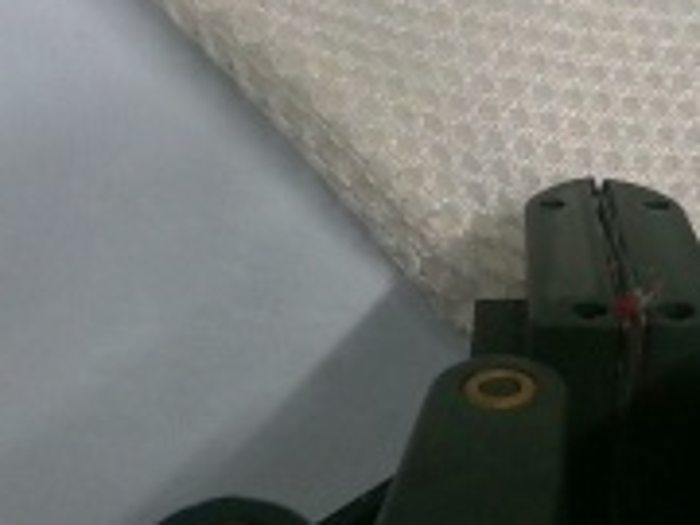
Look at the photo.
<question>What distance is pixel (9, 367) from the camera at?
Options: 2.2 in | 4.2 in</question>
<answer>4.2 in</answer>
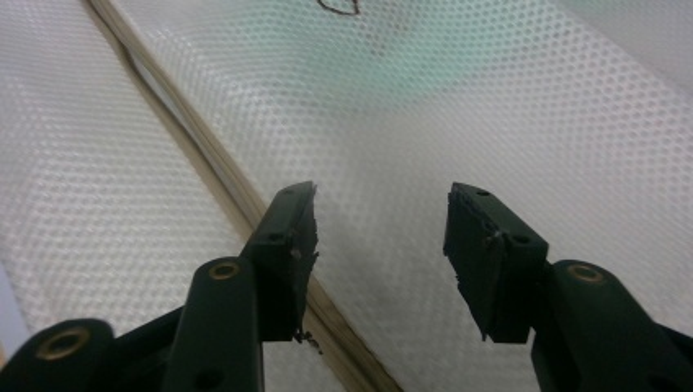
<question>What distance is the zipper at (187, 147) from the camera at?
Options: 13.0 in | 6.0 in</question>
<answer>6.0 in</answer>
